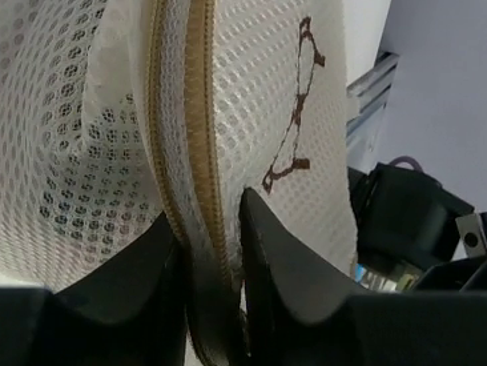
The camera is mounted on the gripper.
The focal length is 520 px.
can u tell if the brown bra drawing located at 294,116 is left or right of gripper right
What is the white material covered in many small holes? Mesh fabric
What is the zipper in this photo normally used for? It is used to open and close an item made of fabric.
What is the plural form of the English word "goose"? Geese
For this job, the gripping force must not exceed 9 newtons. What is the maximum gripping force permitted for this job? 9 newtons
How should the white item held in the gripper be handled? Gently, without snagging or tearing it
